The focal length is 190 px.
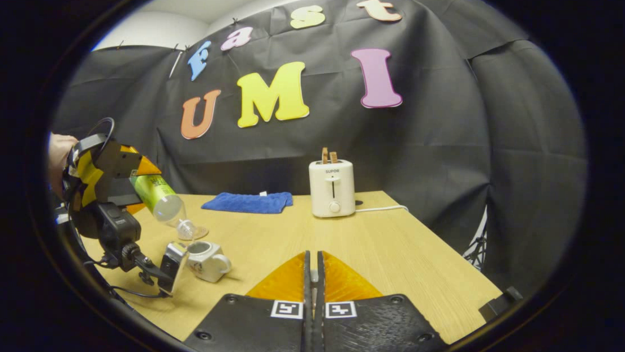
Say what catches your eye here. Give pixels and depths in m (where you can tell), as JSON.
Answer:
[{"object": "wooden table", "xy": [405, 248], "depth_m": 0.293}, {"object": "teapot", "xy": [207, 260], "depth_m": 0.203}, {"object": "bottle", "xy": [159, 201]}, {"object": "folded blue cloth", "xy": [248, 201], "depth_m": 0.696}, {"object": "white toaster", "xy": [332, 188], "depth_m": 0.507}]

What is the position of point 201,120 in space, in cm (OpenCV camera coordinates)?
(-67.2, -39.6, 94.3)

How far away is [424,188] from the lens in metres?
0.680

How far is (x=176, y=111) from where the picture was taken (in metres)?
1.027

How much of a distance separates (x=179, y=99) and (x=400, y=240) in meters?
1.602

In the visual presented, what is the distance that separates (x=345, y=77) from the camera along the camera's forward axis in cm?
67.0

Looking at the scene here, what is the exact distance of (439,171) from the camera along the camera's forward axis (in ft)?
2.099

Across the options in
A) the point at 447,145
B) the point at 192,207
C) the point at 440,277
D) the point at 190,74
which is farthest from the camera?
the point at 190,74

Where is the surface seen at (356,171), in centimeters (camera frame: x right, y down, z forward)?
(18.3, -2.5, 76.6)

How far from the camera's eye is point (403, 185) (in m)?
0.723

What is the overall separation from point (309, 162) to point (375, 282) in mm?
631

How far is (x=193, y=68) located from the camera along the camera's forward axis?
97.4 cm

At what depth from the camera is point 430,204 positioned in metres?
0.672

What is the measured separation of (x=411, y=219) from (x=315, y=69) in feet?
2.518

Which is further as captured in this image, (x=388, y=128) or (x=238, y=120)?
(x=238, y=120)

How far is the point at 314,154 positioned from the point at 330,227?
40.5cm

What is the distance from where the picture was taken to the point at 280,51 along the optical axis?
75.8 cm

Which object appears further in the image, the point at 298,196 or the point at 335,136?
the point at 298,196
